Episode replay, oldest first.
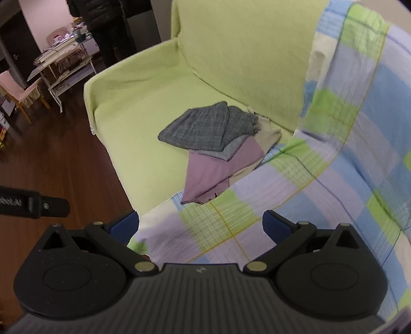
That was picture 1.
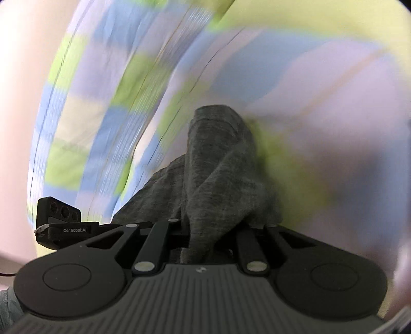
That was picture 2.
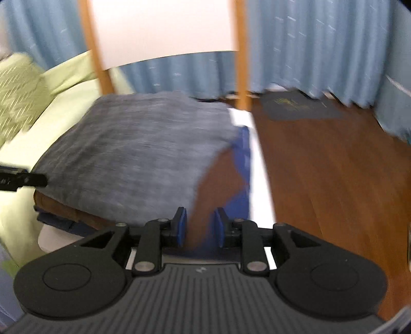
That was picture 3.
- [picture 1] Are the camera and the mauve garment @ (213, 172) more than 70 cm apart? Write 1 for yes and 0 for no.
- 0
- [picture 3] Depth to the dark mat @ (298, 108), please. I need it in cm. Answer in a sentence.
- Seen from the camera, the dark mat @ (298, 108) lies at a depth of 119.9 cm.
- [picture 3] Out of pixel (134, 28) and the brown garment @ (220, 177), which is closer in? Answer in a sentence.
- Of the brown garment @ (220, 177) and pixel (134, 28), the one nearer the lens is the brown garment @ (220, 177).
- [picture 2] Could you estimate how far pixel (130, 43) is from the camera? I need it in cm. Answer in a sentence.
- The distance between the camera and pixel (130, 43) comes out to 44.4 cm.
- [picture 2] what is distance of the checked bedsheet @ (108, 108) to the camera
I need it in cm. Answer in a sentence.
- Measured from the camera, the checked bedsheet @ (108, 108) is 52.6 cm away.
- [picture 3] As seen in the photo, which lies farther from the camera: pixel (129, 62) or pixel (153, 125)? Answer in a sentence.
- Seen from the camera, of pixel (129, 62) and pixel (153, 125) the further one is pixel (129, 62).
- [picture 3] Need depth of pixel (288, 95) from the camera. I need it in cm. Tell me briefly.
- Measured from the camera, pixel (288, 95) is 131.4 cm away.
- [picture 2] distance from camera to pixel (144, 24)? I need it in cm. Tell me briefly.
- The camera sees pixel (144, 24) at a depth of 42.3 cm.
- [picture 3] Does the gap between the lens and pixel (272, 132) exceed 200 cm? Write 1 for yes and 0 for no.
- 0
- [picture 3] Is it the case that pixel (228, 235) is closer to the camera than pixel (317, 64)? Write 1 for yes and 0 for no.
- 1
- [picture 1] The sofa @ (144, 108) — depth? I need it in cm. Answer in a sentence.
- From where the picture was taken, the sofa @ (144, 108) is about 76.7 cm away.
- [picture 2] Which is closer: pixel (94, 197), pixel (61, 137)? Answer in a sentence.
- Out of pixel (94, 197) and pixel (61, 137), closest to the camera is pixel (61, 137).
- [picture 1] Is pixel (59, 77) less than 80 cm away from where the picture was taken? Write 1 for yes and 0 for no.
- 0
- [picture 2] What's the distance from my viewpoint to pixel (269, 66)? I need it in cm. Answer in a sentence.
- The distance between the camera and pixel (269, 66) comes out to 19.8 cm.
